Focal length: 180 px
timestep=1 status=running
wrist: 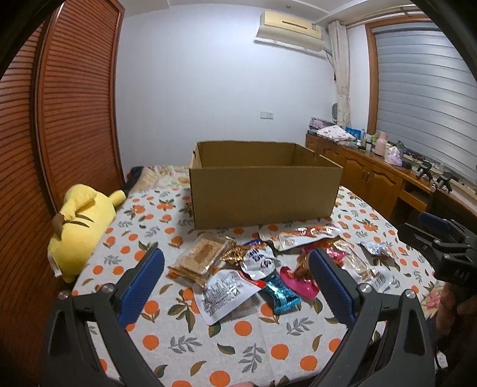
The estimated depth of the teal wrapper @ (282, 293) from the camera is 20.0 centimeters.
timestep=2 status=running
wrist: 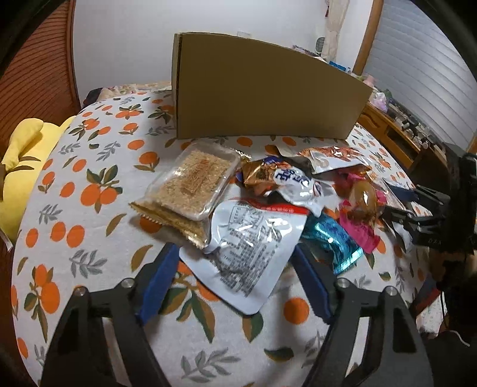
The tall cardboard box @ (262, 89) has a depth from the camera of 17.7 centimeters.
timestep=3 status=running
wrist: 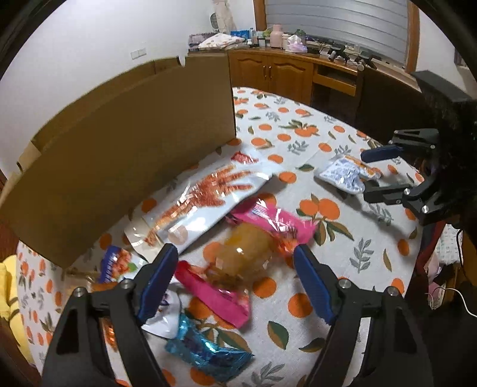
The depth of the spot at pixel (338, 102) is 117.0 centimeters.
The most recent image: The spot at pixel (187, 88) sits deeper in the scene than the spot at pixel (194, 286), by 2.6 centimeters.
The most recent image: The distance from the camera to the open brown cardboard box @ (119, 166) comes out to 15.0 centimeters.
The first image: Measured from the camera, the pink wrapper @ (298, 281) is 22.3 centimeters away.
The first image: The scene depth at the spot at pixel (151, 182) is 102.7 centimeters.
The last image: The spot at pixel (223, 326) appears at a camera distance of 11.5 centimeters.
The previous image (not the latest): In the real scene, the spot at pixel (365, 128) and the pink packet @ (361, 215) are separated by 142.3 centimeters, point to point.
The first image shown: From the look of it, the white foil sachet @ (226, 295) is 19.5 centimeters from the camera.
